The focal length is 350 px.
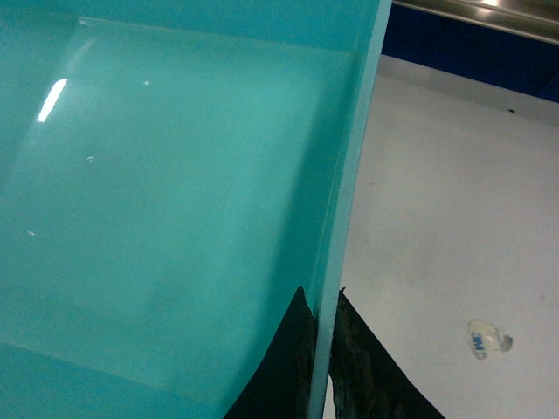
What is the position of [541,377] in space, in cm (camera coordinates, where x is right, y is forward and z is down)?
(17.7, 24.1, 11.1)

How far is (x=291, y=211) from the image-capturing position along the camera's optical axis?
19.0cm

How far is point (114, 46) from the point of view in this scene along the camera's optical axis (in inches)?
9.25

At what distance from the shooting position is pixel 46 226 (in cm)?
20.3

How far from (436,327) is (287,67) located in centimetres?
20.8

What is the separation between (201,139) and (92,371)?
138 mm

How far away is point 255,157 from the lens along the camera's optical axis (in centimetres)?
19.9

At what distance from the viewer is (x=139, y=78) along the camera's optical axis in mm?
224

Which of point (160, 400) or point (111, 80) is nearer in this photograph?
point (160, 400)

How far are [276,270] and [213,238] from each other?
3.8 centimetres

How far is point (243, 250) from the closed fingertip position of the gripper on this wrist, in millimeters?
92

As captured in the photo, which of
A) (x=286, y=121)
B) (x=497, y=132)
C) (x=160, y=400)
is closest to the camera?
(x=160, y=400)

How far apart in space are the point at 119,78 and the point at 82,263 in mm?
121

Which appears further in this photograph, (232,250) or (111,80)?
(111,80)

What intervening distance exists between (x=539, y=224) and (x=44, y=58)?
1.321ft

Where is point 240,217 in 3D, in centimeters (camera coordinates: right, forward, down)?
(-2.5, 19.2, 0.0)

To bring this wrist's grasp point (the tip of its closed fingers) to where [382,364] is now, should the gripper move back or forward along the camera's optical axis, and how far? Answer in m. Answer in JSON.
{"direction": "back", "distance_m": 0.030}

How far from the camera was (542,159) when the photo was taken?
12.80 inches

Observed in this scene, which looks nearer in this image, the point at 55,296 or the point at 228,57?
the point at 55,296

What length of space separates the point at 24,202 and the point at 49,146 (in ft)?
0.13

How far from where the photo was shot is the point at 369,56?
0.376 ft

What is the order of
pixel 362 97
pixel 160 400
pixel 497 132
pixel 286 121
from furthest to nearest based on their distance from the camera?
pixel 497 132
pixel 286 121
pixel 160 400
pixel 362 97

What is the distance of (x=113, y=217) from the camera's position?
0.653 feet

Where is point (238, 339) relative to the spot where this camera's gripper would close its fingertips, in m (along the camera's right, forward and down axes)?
(-0.033, 0.075, 0.039)

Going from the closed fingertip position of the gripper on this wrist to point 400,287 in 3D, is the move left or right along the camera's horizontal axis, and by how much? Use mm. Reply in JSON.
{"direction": "right", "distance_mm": 79}

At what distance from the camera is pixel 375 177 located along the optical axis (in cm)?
31.0

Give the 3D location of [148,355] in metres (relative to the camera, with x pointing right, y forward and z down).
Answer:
(-0.070, 0.178, 0.071)
